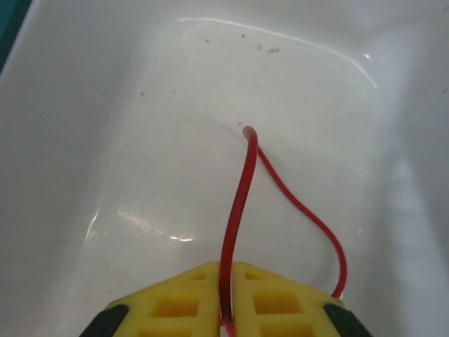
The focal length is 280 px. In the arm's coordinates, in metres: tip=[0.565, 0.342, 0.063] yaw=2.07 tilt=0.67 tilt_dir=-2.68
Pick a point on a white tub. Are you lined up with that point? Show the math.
White tub: pixel (128, 97)
Going straight down, the gripper lands at: (223, 262)
Offset right in the picture ~ -0.049 m
Offset up in the picture ~ 0.083 m
Picture right, in the arm's axes = (cos(yaw), sin(yaw)) = (cos(2.07), sin(2.07)) = (-0.479, 0.878)
Picture up, in the arm's axes = (-sin(yaw), cos(yaw)) = (-0.878, -0.479)
Move = offset right * picture right + offset up * picture up = -0.049 * (-0.479, 0.878) + 0.083 * (-0.878, -0.479) = (-0.049, -0.083) m
New position = tip + move = (0.565, 0.342) + (-0.049, -0.083) = (0.516, 0.259) m
Length of the move = sqrt((-0.049)**2 + (-0.083)**2) = 0.096 m
Lined up (within 0.02 m)? 0.096 >= 0.02, so no
